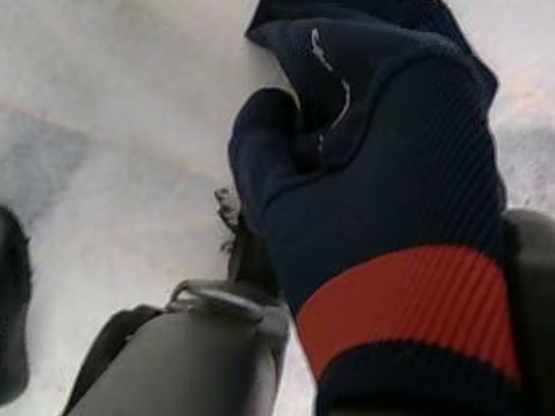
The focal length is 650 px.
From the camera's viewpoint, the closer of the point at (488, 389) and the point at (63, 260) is the point at (488, 389).
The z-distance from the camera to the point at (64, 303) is 0.67 m.
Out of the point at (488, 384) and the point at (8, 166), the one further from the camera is the point at (8, 166).
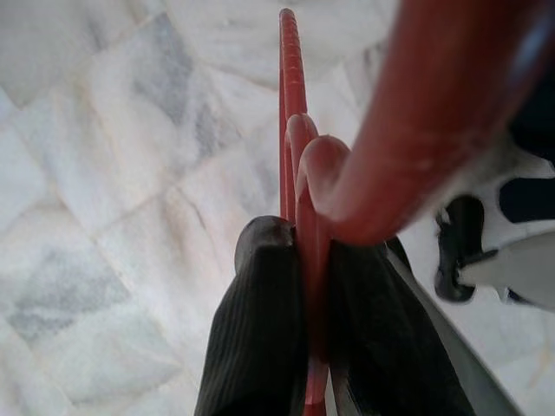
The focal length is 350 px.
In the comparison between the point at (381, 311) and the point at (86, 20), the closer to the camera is the point at (381, 311).
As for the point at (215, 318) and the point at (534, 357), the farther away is the point at (534, 357).
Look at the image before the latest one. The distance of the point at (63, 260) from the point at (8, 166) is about 0.10 m.
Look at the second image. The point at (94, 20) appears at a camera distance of 0.65 m.
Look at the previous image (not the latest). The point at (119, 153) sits 0.65 m from the camera.
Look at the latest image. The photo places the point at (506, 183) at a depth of 0.58 m.
